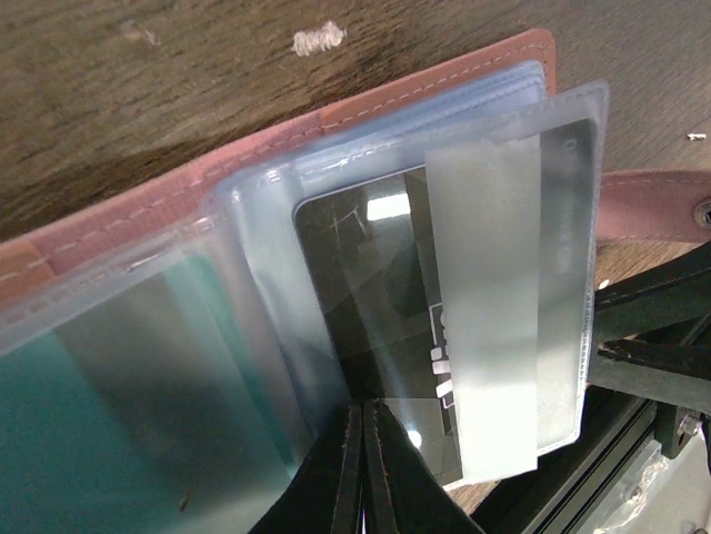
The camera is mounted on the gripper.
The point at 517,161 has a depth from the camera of 72mm.
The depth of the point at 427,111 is 73mm.
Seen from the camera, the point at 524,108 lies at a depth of 70mm.
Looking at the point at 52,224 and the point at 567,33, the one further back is the point at 567,33.
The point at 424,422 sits 99mm from the camera.
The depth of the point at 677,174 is 108mm.
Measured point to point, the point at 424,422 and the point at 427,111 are 67mm apart.
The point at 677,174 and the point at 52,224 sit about 130mm from each other.
